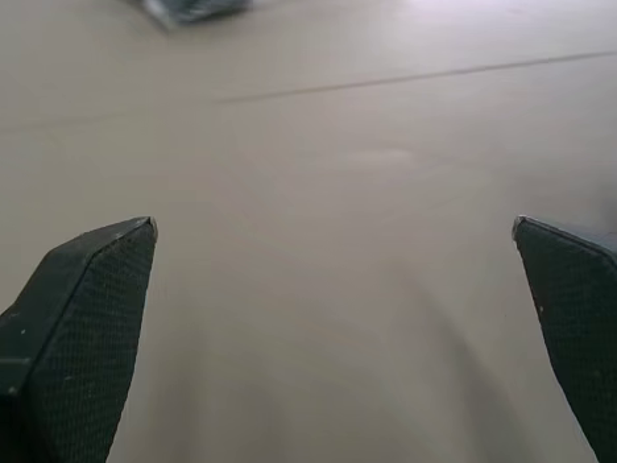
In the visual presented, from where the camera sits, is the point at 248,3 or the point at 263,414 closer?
the point at 263,414

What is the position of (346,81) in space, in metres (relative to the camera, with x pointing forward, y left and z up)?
(0.291, -0.021, 0.085)

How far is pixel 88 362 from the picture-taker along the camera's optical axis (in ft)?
0.228

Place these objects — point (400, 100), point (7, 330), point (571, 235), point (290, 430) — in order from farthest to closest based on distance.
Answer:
point (400, 100), point (290, 430), point (571, 235), point (7, 330)

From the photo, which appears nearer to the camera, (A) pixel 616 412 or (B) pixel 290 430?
(A) pixel 616 412

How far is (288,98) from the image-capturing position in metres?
0.277

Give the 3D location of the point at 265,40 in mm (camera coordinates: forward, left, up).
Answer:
(338, 29, 126)

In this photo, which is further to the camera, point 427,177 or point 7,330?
point 427,177

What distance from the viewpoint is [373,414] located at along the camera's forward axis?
130mm

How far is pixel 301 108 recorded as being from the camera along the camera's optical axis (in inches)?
10.55

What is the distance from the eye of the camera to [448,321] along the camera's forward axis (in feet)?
0.527

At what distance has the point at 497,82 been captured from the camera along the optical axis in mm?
294

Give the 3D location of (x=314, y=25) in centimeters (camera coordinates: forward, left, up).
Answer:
(35.8, -0.4, 14.4)

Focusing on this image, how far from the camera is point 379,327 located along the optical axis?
15.8 centimetres

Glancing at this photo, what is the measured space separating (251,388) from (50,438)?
7.2 cm

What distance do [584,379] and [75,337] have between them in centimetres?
7.4

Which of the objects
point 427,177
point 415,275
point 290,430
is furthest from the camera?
point 427,177

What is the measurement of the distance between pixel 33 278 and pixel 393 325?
0.366 feet

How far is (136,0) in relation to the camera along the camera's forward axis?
15.41 inches

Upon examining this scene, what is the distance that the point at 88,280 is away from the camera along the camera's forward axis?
71 millimetres

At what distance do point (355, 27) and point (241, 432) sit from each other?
1.008 feet

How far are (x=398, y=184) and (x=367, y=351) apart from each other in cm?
9.0

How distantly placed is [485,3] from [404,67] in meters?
0.142
